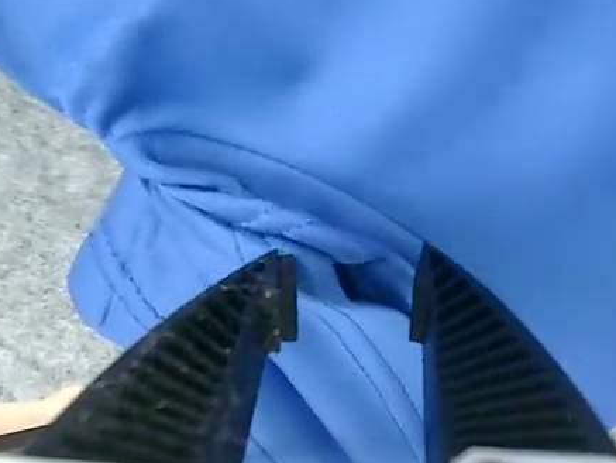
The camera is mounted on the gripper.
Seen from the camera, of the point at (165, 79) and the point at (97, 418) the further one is the point at (165, 79).
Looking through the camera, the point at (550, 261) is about 141 mm away.
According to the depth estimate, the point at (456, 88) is 123 mm from the camera.
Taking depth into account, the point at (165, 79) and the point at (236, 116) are 15 mm apart.
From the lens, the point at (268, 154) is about 132 mm away.
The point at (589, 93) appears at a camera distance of 122 mm.
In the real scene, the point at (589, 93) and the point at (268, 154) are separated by 65 mm, point to point.
